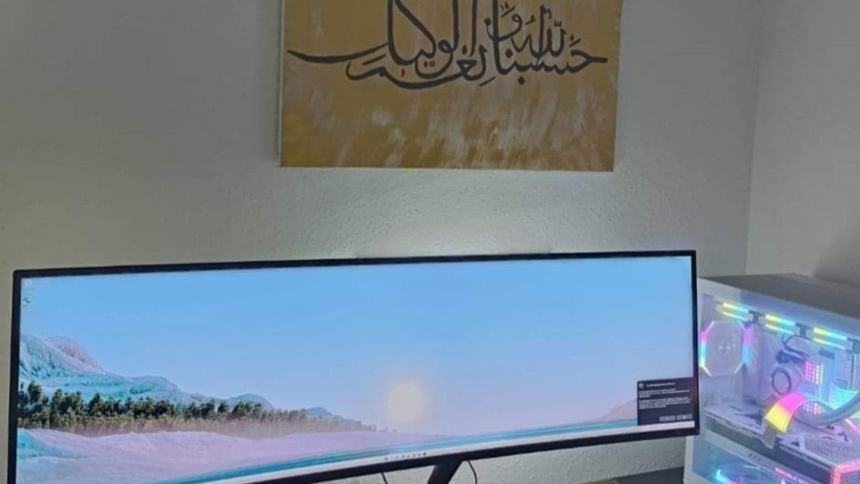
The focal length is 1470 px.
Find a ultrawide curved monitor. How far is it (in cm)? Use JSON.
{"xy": [333, 370], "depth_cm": 245.5}
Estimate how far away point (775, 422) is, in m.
2.678
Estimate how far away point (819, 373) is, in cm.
264.5
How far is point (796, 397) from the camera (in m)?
2.673
